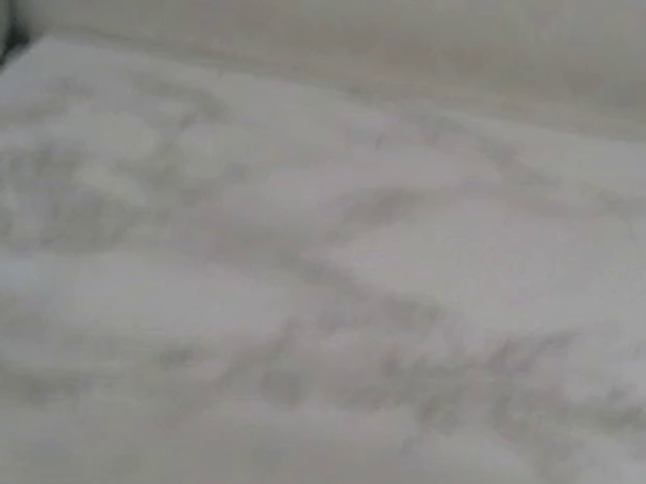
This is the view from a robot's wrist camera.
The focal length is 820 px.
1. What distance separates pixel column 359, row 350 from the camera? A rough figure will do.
About 11 in.
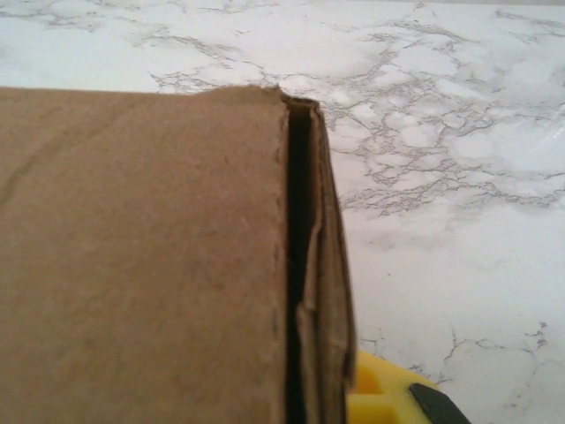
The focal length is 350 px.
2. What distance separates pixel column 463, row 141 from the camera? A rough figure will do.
About 11 in.
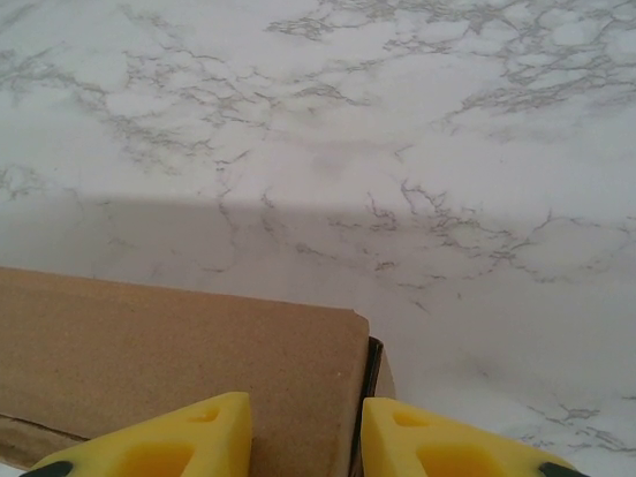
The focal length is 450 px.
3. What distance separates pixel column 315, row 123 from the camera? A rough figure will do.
About 14 in.
